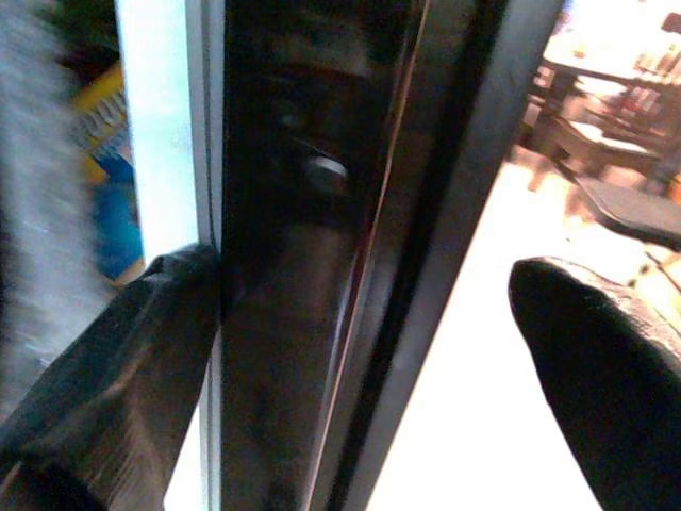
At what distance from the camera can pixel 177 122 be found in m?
0.082

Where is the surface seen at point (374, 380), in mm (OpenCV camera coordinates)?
(9, 34, 114)

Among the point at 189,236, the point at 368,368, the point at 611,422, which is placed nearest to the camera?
the point at 611,422

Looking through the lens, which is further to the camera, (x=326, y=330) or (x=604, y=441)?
(x=326, y=330)

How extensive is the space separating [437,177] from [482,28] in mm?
26

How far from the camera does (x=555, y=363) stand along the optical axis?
0.079 m

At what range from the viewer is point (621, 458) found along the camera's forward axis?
6.4 cm

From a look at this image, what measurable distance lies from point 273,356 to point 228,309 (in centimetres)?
1.7

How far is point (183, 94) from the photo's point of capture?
0.079 meters

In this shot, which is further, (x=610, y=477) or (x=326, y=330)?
(x=326, y=330)

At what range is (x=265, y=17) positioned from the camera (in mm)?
70

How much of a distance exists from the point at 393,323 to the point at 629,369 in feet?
0.164

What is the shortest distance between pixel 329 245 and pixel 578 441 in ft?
0.186

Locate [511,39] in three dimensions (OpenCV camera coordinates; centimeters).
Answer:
(2.9, -3.6, 7.2)

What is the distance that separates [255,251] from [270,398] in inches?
1.73

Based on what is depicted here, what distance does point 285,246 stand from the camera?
88mm

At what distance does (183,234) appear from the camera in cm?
9.0

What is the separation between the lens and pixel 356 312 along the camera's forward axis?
99 millimetres

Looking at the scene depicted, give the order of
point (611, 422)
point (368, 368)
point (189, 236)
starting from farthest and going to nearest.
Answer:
point (368, 368) → point (189, 236) → point (611, 422)

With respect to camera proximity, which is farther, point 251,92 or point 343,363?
point 343,363

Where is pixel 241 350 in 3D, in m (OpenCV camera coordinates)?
(-0.024, 0.024, 0.103)

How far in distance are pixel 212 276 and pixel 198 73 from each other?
3.9 cm

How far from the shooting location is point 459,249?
9.5 cm
